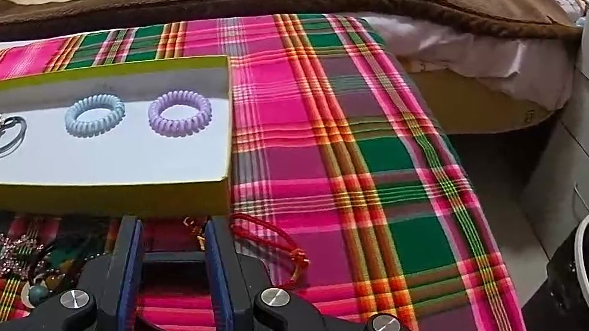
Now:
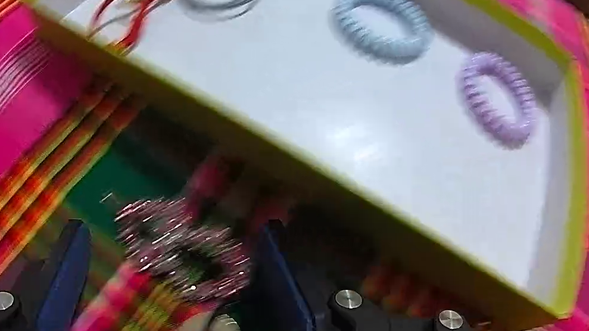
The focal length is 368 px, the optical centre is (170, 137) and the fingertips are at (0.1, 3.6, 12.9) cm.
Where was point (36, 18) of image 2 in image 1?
out of view
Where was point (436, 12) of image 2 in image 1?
[131, 89]
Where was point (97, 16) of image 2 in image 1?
out of view
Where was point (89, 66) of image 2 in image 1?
out of view
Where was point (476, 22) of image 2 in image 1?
[156, 80]
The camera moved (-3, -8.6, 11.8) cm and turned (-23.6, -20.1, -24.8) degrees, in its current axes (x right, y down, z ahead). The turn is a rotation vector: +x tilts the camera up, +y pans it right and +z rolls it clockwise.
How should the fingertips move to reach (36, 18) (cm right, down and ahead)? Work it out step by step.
Match in image 1: out of view, so can't triangulate
Depth by eye ≈ 16.8 cm
Right of the camera ≈ -6.7 cm
Down from the camera ≈ -5.9 cm
Offset = (right, down, depth) − fingertips = (-6.7, -5.9, 16.8) − (0.1, 3.6, 12.9) = (-6.8, -9.5, 3.9) cm
Is that point where the fingertips would close? no
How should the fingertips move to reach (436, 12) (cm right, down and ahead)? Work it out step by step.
Match in image 1: (131, 89)
Lens distortion: too large to triangulate
Depth by eye ≈ 16.0 cm
Right of the camera ≈ 15.1 cm
Down from the camera ≈ -7.1 cm
Offset = (right, down, depth) − fingertips = (15.1, -7.1, 16.0) − (0.1, 3.6, 12.9) = (15.0, -10.7, 3.1) cm
Is that point where the fingertips would close? no
